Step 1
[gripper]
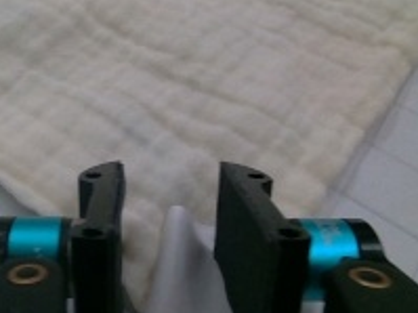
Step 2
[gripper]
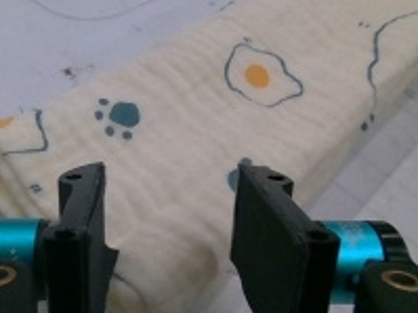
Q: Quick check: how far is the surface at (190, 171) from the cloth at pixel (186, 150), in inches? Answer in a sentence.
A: It comes to 0.6in.
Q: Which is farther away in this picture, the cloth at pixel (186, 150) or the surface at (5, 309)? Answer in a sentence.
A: I'd go with the cloth at pixel (186, 150).
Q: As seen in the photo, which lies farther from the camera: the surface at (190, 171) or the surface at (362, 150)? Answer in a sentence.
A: That's the surface at (362, 150).
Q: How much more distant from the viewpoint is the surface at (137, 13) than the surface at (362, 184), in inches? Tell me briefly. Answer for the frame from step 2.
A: Just about 1.2in.
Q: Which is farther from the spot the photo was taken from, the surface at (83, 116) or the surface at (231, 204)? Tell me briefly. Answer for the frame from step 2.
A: The surface at (83, 116), I'd say.
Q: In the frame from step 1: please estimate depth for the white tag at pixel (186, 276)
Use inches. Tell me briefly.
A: Close to 3.5in.
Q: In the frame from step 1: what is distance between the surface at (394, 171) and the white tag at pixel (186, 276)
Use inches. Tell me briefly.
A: approx 3.0in
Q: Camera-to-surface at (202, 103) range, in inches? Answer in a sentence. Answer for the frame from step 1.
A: It's 5.4in away.
